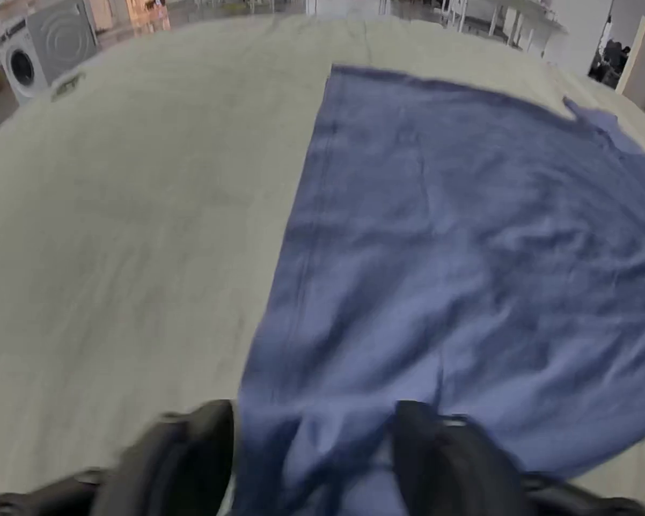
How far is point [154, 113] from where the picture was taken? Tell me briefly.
31.6 cm or so.
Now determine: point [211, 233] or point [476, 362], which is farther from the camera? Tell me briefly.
Point [211, 233].
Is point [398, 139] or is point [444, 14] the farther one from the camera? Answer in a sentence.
Point [444, 14], it's more distant.
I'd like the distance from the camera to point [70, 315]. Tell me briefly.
15.4 cm, roughly.
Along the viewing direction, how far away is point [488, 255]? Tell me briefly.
Looks like 18.9 cm.
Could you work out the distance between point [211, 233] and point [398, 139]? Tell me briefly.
~19.0 cm
